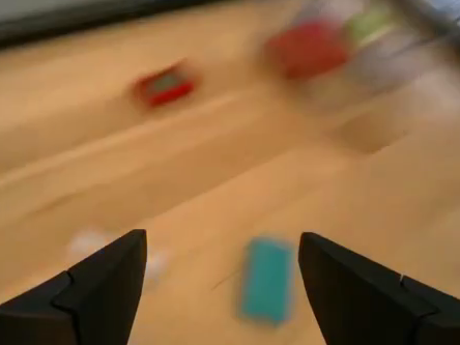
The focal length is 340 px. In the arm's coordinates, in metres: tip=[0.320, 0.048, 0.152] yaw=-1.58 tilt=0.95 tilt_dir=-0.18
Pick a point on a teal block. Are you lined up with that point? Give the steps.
Teal block: pixel (268, 279)
Where the gripper would land if lowered straight down: (153, 332)
Offset right in the image ≈ 0.087 m
Offset up in the image ≈ 0.039 m
Image right, in the arm's axes = (cos(yaw), sin(yaw)) = (cos(-1.58), sin(-1.58)) = (-0.009, -1.000)
Image up, in the arm's axes = (-sin(yaw), cos(yaw)) = (1.000, -0.009)
Move = offset right · image right + offset up · image up = 0.087 · (-0.009, -1.000) + 0.039 · (1.000, -0.009) = (0.038, -0.087) m
New position = tip + move = (0.320, 0.048) + (0.038, -0.087) = (0.358, -0.039) m
Distance to move = √(0.038² + (-0.087)²) = 0.095 m
Lined up (within 0.02 m)? 0.095 ≥ 0.02, so no
